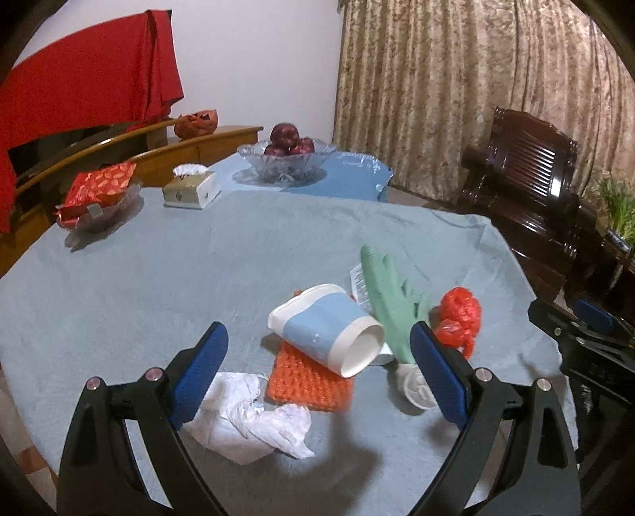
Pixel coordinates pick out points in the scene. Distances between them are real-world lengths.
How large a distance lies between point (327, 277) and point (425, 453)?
229mm

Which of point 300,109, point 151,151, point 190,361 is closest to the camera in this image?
point 190,361

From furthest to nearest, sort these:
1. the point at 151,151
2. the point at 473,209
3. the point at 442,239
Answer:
the point at 473,209
the point at 151,151
the point at 442,239

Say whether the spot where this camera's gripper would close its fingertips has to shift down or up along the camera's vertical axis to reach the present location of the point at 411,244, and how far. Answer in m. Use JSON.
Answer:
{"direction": "up", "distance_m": 0.060}

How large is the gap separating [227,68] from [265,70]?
35.4 centimetres

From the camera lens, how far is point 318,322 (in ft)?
0.583

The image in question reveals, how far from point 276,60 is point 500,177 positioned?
6.275 feet

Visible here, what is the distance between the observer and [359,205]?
17.32 inches

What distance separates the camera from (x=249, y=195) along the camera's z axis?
1.634 ft

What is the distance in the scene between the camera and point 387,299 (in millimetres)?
205

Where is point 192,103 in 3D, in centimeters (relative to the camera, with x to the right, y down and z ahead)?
(-82.8, -101.7, 118.3)

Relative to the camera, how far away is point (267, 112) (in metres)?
1.679

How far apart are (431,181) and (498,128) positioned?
83.7 cm

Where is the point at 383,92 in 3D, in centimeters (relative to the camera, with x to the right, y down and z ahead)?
(58.1, -153.4, 178.8)

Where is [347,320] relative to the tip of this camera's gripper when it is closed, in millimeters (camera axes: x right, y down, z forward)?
(20, 8, 42)

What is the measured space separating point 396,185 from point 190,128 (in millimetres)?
1827

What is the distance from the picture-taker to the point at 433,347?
8.6 centimetres

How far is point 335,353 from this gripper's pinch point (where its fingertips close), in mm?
44

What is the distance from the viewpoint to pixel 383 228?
1.315 ft

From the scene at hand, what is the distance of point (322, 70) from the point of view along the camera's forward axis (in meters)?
1.828

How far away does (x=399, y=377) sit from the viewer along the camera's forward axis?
0.595ft

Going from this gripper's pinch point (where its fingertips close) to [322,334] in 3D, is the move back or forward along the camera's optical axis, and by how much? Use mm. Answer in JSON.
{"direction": "forward", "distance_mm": 38}

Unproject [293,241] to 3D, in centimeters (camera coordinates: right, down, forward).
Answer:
(-4.0, -3.0, 37.2)

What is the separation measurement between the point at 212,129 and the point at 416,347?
1423 mm

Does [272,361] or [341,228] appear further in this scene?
[341,228]

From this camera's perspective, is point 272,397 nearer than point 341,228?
Yes

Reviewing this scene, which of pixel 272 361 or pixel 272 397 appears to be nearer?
pixel 272 397
